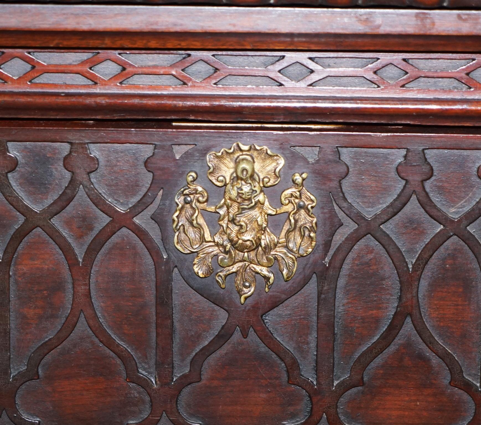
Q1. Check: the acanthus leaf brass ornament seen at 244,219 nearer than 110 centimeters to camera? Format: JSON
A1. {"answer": true}

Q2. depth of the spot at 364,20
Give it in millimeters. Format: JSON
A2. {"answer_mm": 419}

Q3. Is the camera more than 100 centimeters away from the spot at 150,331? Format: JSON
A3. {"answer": false}

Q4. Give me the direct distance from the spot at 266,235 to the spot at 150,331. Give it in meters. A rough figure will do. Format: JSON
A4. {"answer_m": 0.10}

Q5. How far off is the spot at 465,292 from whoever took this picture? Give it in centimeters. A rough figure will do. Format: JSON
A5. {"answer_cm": 45}

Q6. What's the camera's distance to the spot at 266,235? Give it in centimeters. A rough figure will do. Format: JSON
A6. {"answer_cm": 45}

